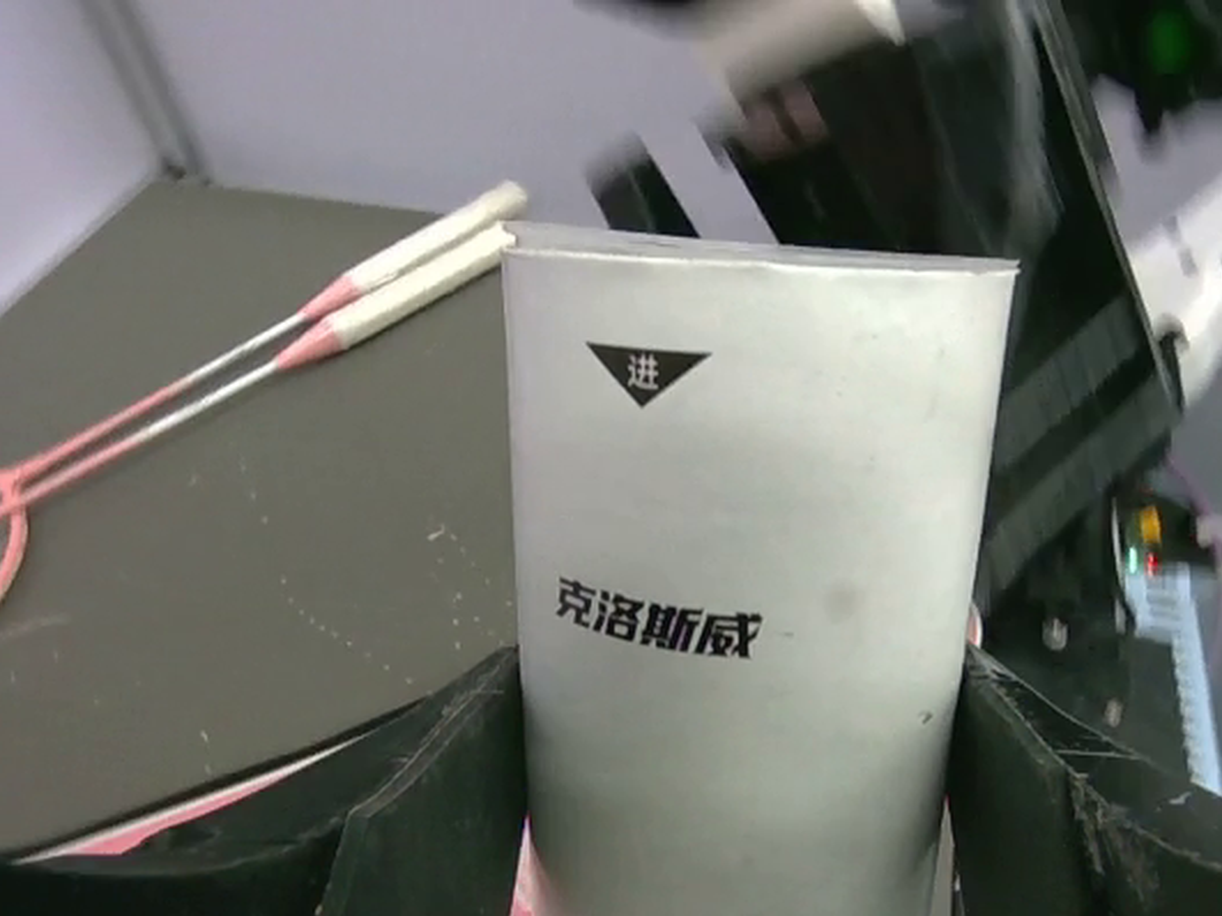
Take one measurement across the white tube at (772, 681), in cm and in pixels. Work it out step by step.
Actual size ≈ 5.6 cm
Endpoints: (524, 663), (955, 696)
Apparent size = √((955 - 524)² + (696 - 663)²) = 432 px
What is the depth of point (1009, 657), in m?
0.485
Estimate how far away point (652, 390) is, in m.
0.095
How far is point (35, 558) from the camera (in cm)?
51.3
